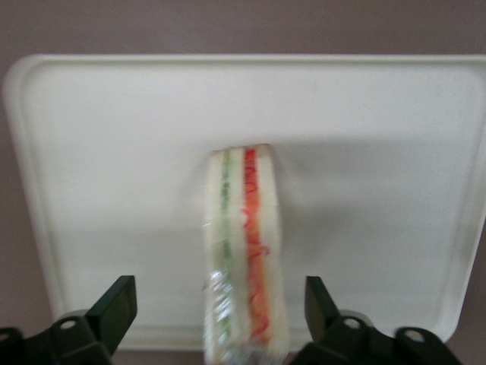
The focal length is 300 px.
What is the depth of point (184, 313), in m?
0.29
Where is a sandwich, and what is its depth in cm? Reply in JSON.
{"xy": [245, 250], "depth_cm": 18.1}
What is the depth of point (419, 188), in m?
0.25
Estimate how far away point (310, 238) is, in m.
0.26
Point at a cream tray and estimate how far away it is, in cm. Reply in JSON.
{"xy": [114, 151], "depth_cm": 24.2}
